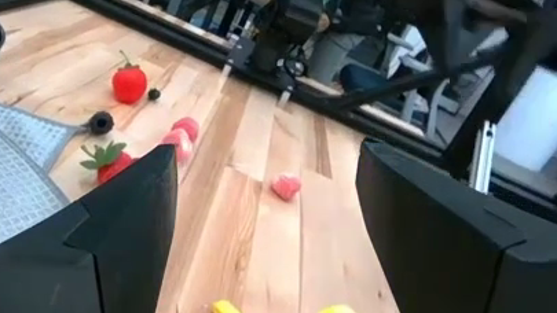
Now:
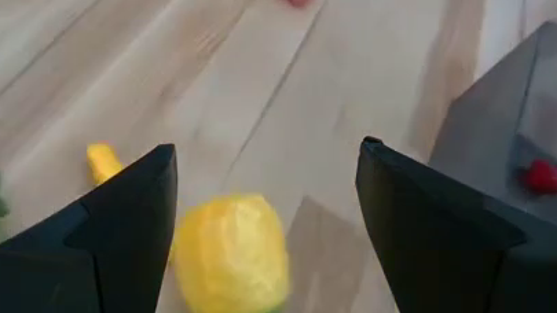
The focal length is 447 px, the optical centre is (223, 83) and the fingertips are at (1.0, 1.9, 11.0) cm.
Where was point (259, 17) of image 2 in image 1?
[268, 211]
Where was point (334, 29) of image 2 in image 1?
[314, 214]
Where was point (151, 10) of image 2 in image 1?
[204, 213]
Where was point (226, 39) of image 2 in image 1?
[255, 227]
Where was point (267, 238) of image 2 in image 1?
out of view
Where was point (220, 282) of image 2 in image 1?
out of view
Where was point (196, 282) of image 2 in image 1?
out of view
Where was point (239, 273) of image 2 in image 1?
out of view
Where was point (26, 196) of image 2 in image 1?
out of view
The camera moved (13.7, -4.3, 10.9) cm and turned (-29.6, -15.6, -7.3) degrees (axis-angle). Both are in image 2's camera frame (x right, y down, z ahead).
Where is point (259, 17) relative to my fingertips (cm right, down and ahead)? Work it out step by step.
Same point in image 1: (268, 211)
Lens distortion: small
With the camera's turn undone = (268, 211) rotated by (29.6, 15.6, 7.3) degrees = (396, -12)
Shift in x = 396 − 259 = 137 px
Pixels from centre = 396 − 223 = 173 px
Depth = (focal length × move right − pixels from centre × move ahead) ÷ shift = (447 × 13.7 − 173 × 10.9) ÷ 137 = (6123.9 − 1885.7) ÷ 137 = 4238.2 ÷ 137 = 30.9 cm
Right of the camera = (x − centre x) × depth ÷ focal length = (259 − 223) × 30.9 ÷ 447 = 2.5 cm
Down from the camera = (y − centre y) × depth ÷ focal length = (17 − 83) × 30.9 ÷ 447 = -4.6 cm
From the fingertips = (right, down, depth) − fingertips = (2.5, -4.6, 30.9) − (1.0, 1.9, 11.0) = (1.5, -6.5, 19.9) cm
If I closed now, would that point be between the fingertips? no
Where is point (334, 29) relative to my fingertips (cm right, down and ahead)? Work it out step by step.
Same point in image 1: (314, 214)
Lens distortion: small
With the camera's turn undone = (314, 214) rotated by (29.6, 15.6, 7.3) degrees = (446, -2)
Shift in x = 446 − 334 = 112 px
Pixels from centre = 446 − 223 = 223 px
Depth = (focal length × move right − pixels from centre × move ahead) ÷ shift = (447 × 13.7 − 223 × 10.9) ÷ 112 = (6123.9 − 2430.7) ÷ 112 = 3693.2 ÷ 112 = 33.0 cm
Right of the camera = (x − centre x) × depth ÷ focal length = (334 − 223) × 33.0 ÷ 447 = 8.2 cm
Down from the camera = (y − centre y) × depth ÷ focal length = (29 − 83) × 33.0 ÷ 447 = -4.0 cm
From the fingertips = (right, down, depth) − fingertips = (8.2, -4.0, 33.0) − (1.0, 1.9, 11.0) = (7.2, -5.9, 22.0) cm
If I closed now, would that point be between the fingertips? no
